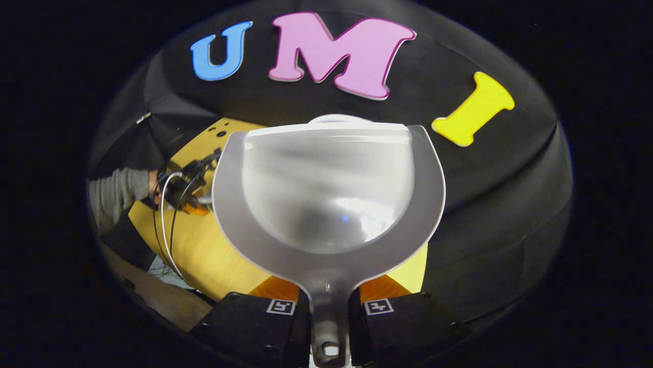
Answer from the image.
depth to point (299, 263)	11.8 cm
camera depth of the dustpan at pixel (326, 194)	15.8 cm
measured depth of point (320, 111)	45.5 cm
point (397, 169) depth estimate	15.7 cm
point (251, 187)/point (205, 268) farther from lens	point (205, 268)
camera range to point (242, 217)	13.3 cm
